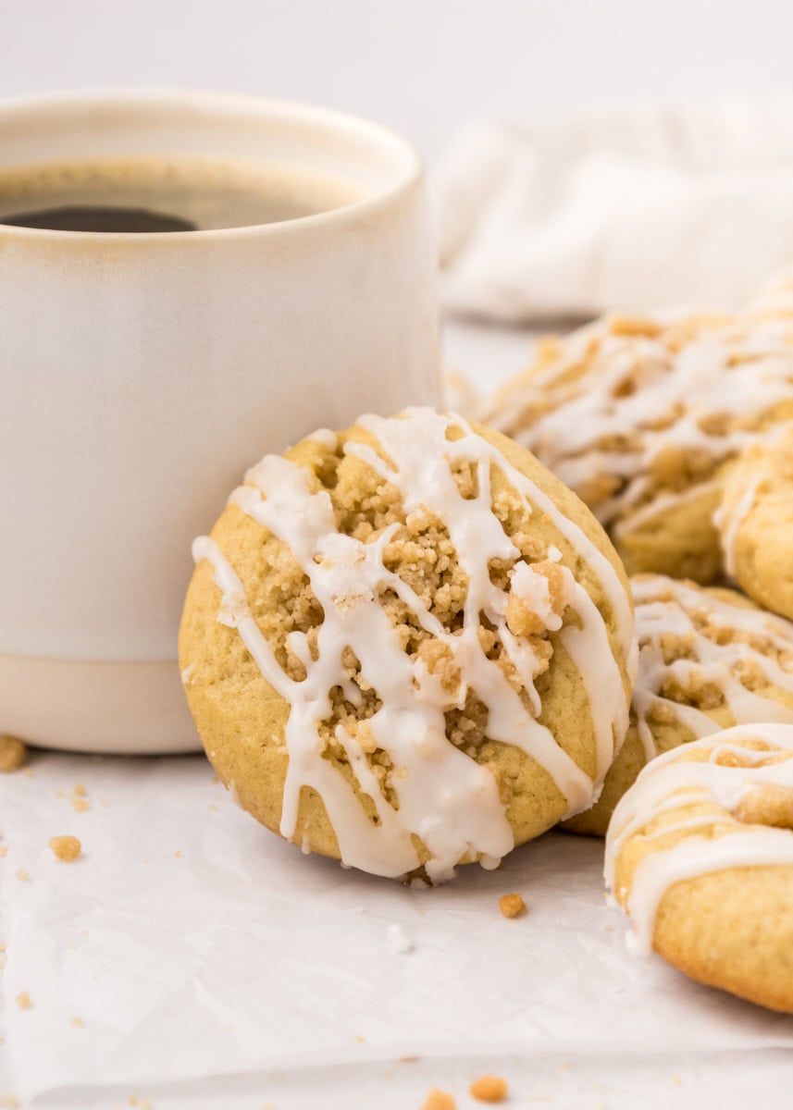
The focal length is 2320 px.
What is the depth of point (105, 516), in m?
0.392
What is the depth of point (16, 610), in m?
0.401
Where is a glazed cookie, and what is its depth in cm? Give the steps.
Position in the image: (406, 645)
Edge pixels: (290, 451), (526, 838)
Size in the image = √((526 - 290)² + (838 - 451)²) = 453 px
Actual size ≈ 7.2 cm
Depth = focal length × actual size / size in the image = 2320 × 7.2 / 453 = 36.9 cm
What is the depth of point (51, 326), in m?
0.383
